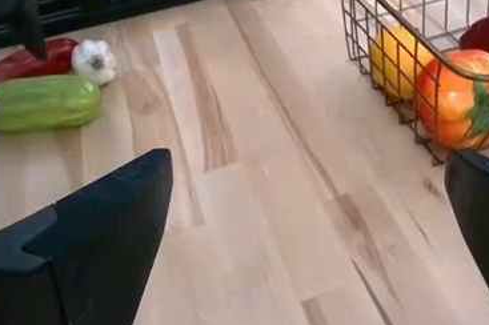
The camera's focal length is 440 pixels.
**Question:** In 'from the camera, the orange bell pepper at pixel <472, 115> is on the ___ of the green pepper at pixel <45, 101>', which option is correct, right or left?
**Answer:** right

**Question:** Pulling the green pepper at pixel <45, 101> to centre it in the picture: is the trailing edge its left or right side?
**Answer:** left

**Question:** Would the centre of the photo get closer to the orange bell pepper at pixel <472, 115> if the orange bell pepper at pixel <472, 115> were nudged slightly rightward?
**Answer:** no

